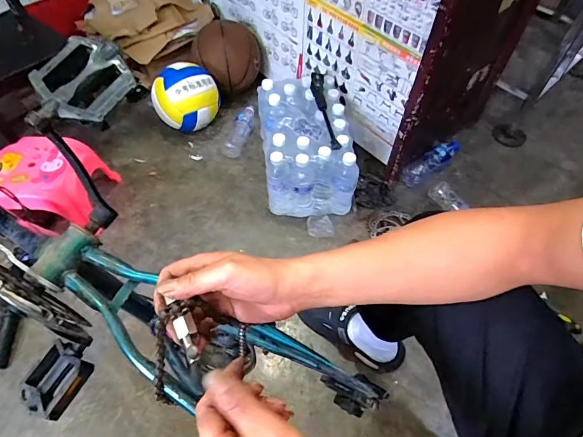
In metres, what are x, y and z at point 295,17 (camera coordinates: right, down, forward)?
(0.012, -0.585, 1.102)

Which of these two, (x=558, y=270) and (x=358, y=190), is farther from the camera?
(x=358, y=190)

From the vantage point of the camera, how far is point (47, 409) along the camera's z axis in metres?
0.49

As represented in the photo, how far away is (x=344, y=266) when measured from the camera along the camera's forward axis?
15.11 inches

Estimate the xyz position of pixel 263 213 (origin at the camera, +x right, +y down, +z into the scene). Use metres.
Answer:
(-0.080, -0.016, 1.102)

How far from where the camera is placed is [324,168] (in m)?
0.96

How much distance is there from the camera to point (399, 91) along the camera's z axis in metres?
0.97

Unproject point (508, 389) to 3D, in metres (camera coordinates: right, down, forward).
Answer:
(0.252, 0.199, 0.439)

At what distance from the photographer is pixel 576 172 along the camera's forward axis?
3.813 ft

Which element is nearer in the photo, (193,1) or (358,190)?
(358,190)

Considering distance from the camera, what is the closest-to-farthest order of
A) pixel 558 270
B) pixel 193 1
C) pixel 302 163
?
pixel 558 270 < pixel 302 163 < pixel 193 1

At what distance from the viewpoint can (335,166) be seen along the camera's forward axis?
96.4 cm

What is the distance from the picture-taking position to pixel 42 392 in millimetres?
517

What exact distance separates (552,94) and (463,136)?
1.524 ft

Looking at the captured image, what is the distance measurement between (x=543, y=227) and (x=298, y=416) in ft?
2.12

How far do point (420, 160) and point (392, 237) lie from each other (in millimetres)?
828

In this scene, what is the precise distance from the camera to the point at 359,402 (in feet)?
1.62

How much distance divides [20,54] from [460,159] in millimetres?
1366

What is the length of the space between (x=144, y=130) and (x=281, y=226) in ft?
2.00

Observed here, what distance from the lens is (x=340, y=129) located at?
1.02m

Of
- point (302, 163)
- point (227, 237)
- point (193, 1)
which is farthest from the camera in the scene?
point (193, 1)

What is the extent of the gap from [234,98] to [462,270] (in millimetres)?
1133

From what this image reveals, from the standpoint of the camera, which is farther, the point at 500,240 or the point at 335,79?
the point at 335,79
